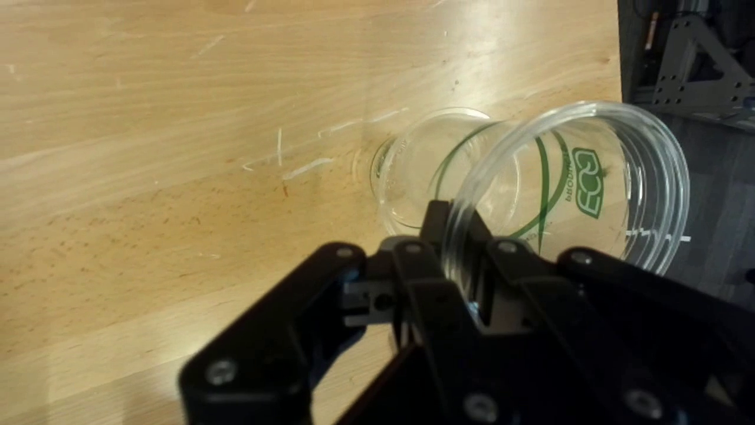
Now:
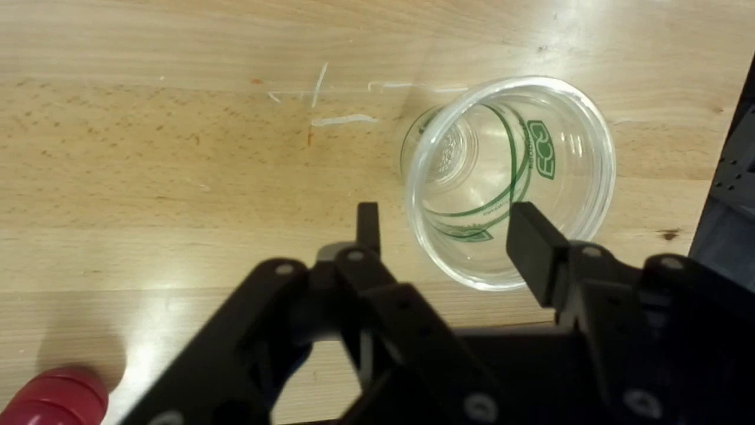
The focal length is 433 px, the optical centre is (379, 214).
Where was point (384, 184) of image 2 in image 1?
[357, 207]
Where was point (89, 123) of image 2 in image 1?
[111, 235]
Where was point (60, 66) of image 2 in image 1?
[76, 199]
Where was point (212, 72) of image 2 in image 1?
[193, 165]
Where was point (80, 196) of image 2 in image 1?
[120, 295]
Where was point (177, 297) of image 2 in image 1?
hidden
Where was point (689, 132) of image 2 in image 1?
[589, 85]
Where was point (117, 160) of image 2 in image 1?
[140, 257]
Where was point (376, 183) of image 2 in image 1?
[349, 209]
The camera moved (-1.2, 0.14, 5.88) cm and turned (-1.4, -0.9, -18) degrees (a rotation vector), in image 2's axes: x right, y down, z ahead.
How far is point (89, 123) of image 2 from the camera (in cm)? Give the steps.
Same point in image 1: (111, 235)
Lens distortion: small
Without the rotation = (111, 235) rotated by (1.4, 0.9, 18) degrees = (128, 142)
Shift in x = 128 - 89 = 39 px
Pixels from centre = 128 - 379 = -251 px
Depth = (focal length × move right - pixels from centre × move ahead) / shift = (433 × (-1.2) - (-251) × 5.88) / 39 = (-519.6 - (-1475.88)) / 39 = 956.28 / 39 = 24.5 cm
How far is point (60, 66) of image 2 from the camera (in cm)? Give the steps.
Same point in image 1: (76, 199)
Lens distortion: small
Without the rotation = (76, 199) rotated by (1.4, 0.9, 18) degrees = (106, 98)
Shift in x = 106 - 60 = 46 px
Pixels from centre = 106 - 379 = -273 px
Depth = (focal length × move right - pixels from centre × move ahead) / shift = (433 × (-1.2) - (-273) × 5.88) / 46 = (-519.6 - (-1605.24)) / 46 = 1085.64 / 46 = 23.6 cm
